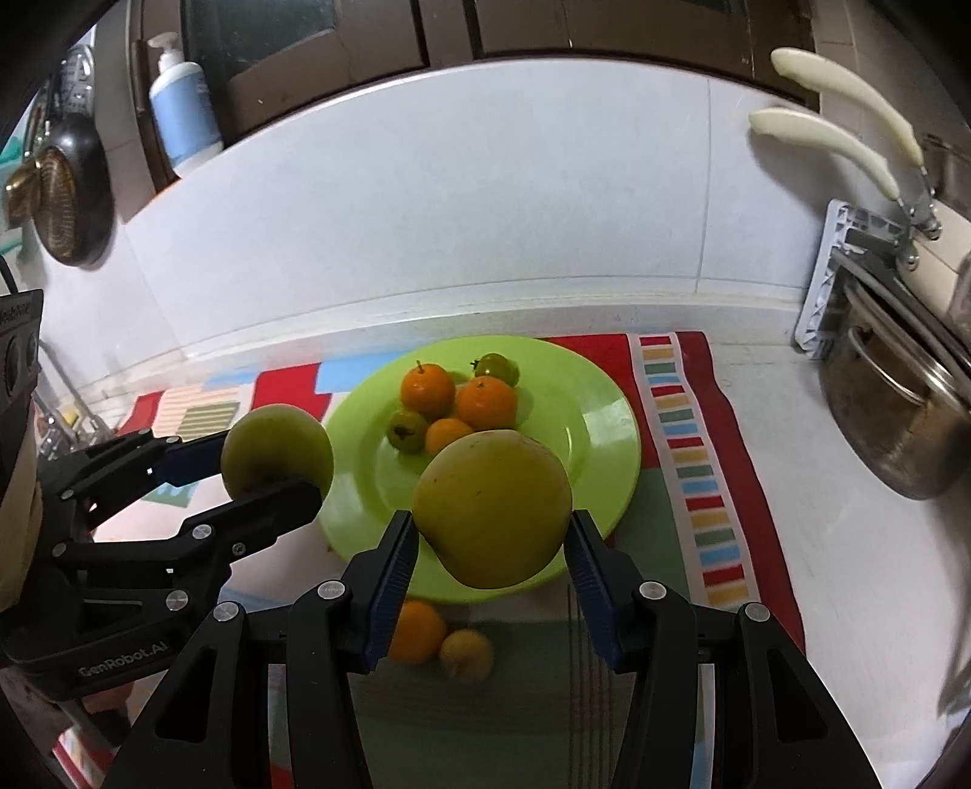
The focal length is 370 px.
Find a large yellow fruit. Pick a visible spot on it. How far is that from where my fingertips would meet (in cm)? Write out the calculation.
Where the fingertips would meet: at (494, 520), depth ≈ 12.9 cm
Large yellow fruit: at (493, 499), depth ≈ 9.7 cm
Forward = object depth − fingertip depth = 9.7 − 12.9 = -3.2 cm
Right of the fingertips ≈ 0.0 cm
Down from the fingertips ≈ -1.5 cm
Distance = √(forward² + right² + down²) = √((-3.2)² + 0.0² + (-1.5)²) = 3.5 cm
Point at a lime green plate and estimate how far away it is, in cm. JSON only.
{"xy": [571, 406], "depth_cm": 26.0}
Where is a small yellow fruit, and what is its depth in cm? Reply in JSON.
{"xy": [466, 656], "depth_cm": 14.4}
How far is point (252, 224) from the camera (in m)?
0.257
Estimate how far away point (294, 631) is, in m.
0.061
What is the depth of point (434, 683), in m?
0.153
